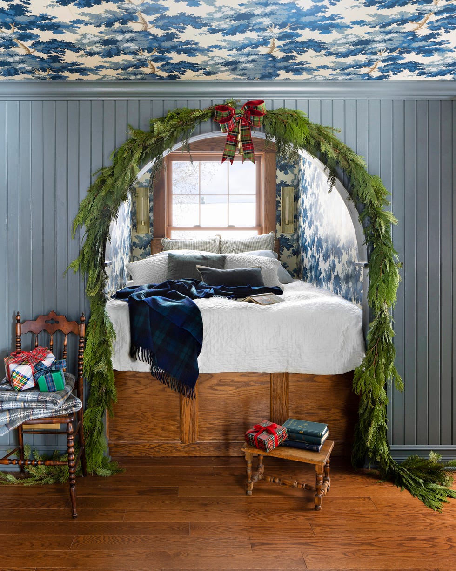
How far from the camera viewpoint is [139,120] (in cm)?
277

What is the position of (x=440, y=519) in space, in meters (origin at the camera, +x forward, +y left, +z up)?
(2.22, -1.07, -1.18)

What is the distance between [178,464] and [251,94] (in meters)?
2.36

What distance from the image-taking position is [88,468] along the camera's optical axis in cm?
265

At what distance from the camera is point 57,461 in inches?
92.1

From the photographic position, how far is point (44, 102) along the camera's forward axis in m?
2.77

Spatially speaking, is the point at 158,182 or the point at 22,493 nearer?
the point at 22,493

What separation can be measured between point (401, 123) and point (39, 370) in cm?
263

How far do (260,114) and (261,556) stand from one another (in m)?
2.29

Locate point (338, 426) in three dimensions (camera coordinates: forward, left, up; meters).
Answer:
(2.83, -0.71, -0.90)

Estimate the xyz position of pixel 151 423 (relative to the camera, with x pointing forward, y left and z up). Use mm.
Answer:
(2836, 492, -886)

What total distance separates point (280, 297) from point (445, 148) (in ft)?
4.65

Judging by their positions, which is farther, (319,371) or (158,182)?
(158,182)

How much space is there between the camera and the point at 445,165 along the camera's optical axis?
2797 millimetres

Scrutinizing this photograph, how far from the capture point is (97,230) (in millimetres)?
2705

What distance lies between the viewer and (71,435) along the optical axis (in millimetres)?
2289

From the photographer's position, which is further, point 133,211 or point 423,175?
point 133,211

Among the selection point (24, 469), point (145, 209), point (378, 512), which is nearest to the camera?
point (378, 512)

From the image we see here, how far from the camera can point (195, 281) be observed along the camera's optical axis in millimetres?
3533

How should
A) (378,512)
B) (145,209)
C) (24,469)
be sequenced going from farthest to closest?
1. (145,209)
2. (24,469)
3. (378,512)

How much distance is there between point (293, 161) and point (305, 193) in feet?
5.70

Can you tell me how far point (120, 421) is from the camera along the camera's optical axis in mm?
2834

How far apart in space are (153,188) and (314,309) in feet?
8.92
